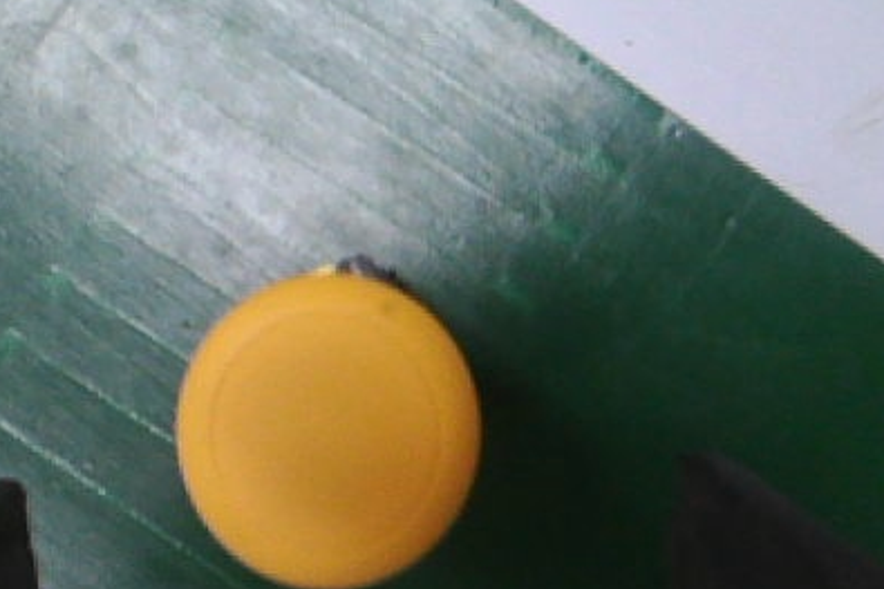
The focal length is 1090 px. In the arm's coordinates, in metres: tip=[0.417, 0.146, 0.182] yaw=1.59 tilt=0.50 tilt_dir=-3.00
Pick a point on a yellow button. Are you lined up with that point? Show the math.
Yellow button: at (327, 424)
Going straight down, the gripper lands at: (375, 525)
Offset right in the picture ~ -0.006 m
Offset up in the picture ~ 0.014 m
Picture right, in the arm's axes = (cos(yaw), sin(yaw)) = (cos(1.59), sin(1.59)) = (-0.019, 1.000)
Picture up, in the arm's axes = (-sin(yaw), cos(yaw)) = (-1.000, -0.019)
Move = offset right * picture right + offset up * picture up = -0.006 * (-0.019, 1.000) + 0.014 * (-1.000, -0.019) = (-0.014, -0.006) m
New position = tip + move = (0.417, 0.146) + (-0.014, -0.006) = (0.403, 0.140) m
Distance to move = sqrt((-0.014)**2 + (-0.006)**2) = 0.015 m
Lined up (within 0.02 m)? 0.015 < 0.02, so yes
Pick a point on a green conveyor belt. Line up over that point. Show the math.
Green conveyor belt: at (27, 57)
Going straight down, the gripper lands at: (375, 525)
Offset right in the picture ~ -0.063 m
Offset up in the picture ~ 0.082 m
Picture right, in the arm's axes = (cos(yaw), sin(yaw)) = (cos(1.59), sin(1.59)) = (-0.019, 1.000)
Picture up, in the arm's axes = (-sin(yaw), cos(yaw)) = (-1.000, -0.019)
Move = offset right * picture right + offset up * picture up = -0.063 * (-0.019, 1.000) + 0.082 * (-1.000, -0.019) = (-0.081, -0.065) m
New position = tip + move = (0.417, 0.146) + (-0.081, -0.065) = (0.336, 0.081) m
Distance to move = sqrt((-0.081)**2 + (-0.065)**2) = 0.104 m
Already lined up (within 0.02 m)? 0.104 >= 0.02, so no
